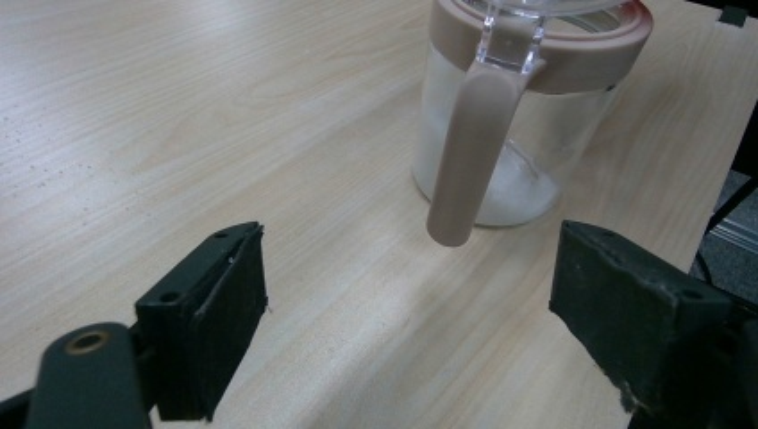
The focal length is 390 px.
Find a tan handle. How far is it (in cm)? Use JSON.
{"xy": [494, 84], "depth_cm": 11.1}
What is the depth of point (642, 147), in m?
0.24
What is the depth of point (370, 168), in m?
0.21
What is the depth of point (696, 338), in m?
0.06
